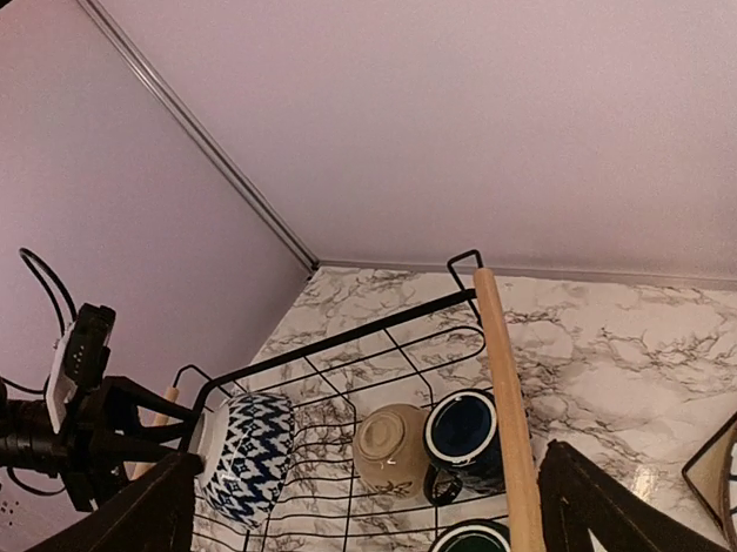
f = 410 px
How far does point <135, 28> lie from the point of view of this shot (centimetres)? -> 60.2 centimeters.
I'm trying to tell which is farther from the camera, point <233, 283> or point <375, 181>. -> Point <233, 283>.
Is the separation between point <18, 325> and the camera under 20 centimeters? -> No.
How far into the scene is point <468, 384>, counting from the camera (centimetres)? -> 49.8 centimeters.
